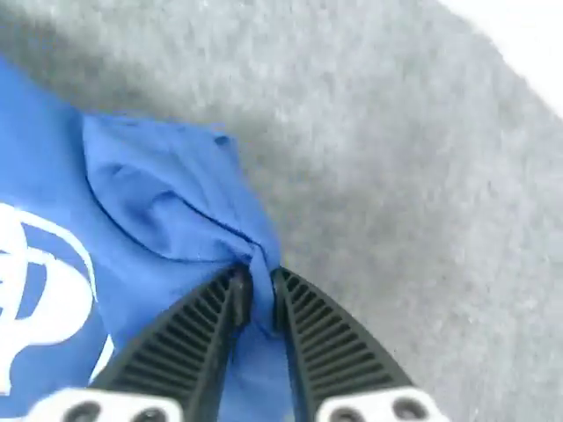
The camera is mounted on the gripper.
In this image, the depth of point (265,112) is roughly 22 centimetres.
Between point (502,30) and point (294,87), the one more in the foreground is point (294,87).
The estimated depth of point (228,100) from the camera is 22 centimetres.
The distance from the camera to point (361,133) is 24 centimetres.
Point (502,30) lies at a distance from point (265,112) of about 17 centimetres.
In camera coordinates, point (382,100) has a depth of 24 centimetres.
